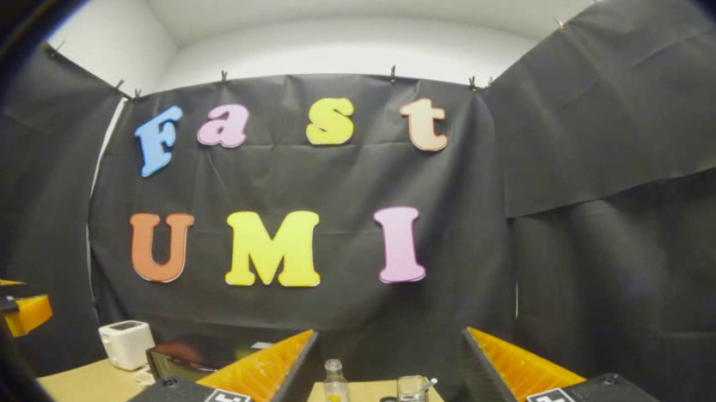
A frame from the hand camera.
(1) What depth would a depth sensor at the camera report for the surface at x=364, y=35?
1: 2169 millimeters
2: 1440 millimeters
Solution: 2
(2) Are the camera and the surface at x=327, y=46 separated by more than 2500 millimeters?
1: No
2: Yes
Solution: 1
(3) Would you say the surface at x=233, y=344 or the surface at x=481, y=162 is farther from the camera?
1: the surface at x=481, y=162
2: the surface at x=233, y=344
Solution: 1
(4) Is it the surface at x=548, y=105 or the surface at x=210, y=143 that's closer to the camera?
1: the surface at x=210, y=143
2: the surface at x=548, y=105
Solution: 2
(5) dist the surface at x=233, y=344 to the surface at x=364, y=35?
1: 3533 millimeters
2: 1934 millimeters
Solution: 2
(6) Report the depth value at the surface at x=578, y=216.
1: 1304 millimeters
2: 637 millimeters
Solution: 2
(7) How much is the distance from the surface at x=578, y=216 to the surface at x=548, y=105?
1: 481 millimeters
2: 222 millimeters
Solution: 1
